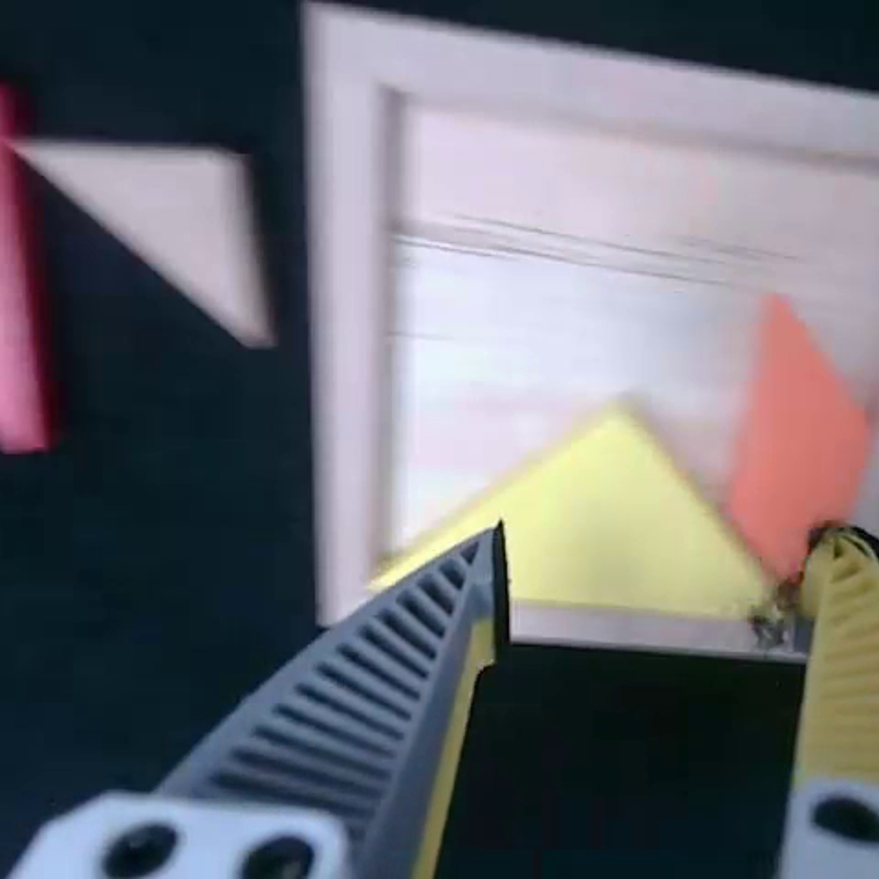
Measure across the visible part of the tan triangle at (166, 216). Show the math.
Physical size ~ 2.5 cm
Endpoints: (135, 254), (220, 153)
Size in the image = sqrt((220 - 135)**2 + (254 - 153)**2) = 132 px
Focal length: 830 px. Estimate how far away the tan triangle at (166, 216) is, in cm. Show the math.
Distance = focal length * physical size / size in the image = 830 * 2.5 / 132 = 15.7 cm
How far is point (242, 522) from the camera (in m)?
0.175
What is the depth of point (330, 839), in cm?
6.9
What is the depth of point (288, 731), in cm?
8.6
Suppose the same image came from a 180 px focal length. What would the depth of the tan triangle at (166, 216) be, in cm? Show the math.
Distance = focal length * physical size / size in the image = 180 * 2.5 / 132 = 3.4 cm
